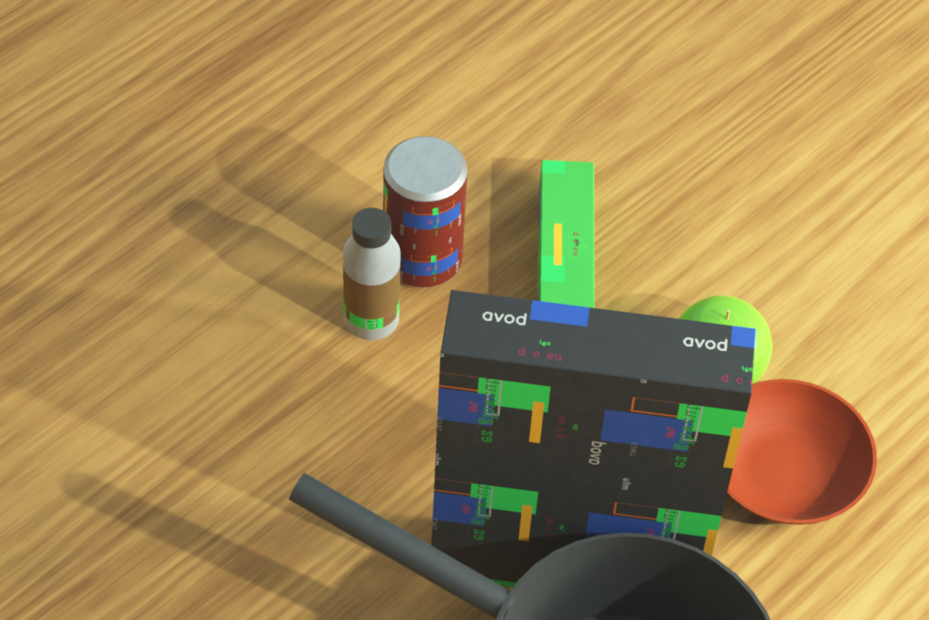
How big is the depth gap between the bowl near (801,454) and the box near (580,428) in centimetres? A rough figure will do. 26 cm
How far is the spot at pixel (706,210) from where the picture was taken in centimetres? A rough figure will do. 194 cm
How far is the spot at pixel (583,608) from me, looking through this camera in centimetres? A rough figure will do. 170 cm
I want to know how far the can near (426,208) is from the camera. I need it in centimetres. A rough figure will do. 180 cm
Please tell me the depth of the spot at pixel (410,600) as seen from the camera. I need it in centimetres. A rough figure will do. 172 cm
